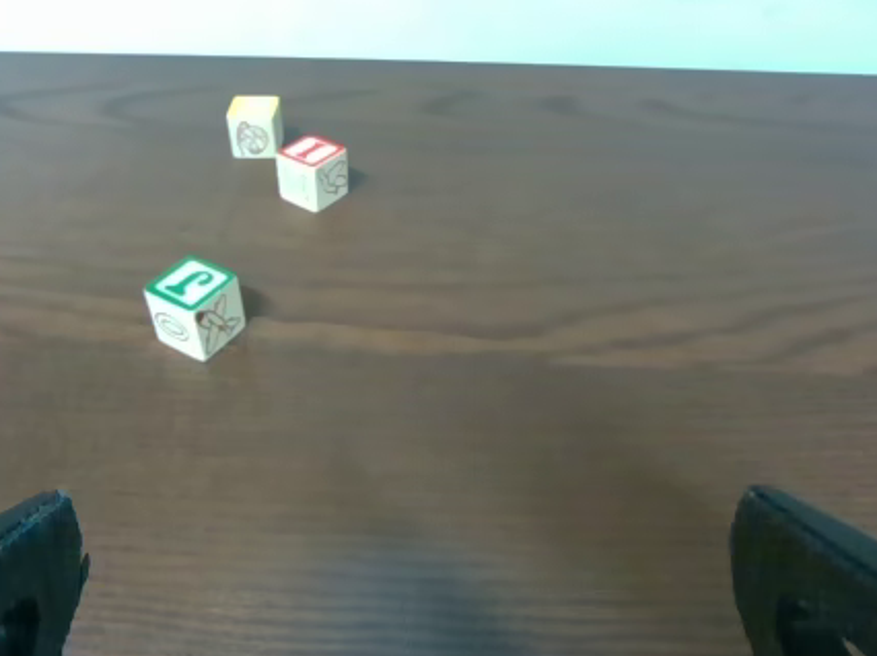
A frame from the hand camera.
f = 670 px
Would you mind estimating how wide the block at (192, 293) is in inches?
=> Best guess: 1.7 in.
